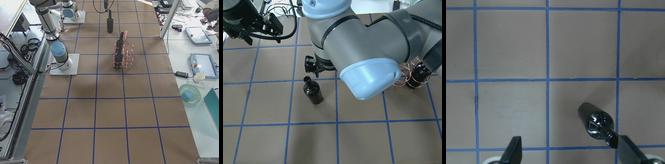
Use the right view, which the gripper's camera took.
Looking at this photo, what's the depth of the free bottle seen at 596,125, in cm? 37.4 cm
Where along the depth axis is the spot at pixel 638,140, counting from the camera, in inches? 21.9 in
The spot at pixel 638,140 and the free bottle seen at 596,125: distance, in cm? 28.4 cm
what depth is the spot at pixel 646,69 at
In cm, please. 54.7 cm
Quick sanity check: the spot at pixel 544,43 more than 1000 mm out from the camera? no
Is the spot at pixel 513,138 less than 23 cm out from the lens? yes
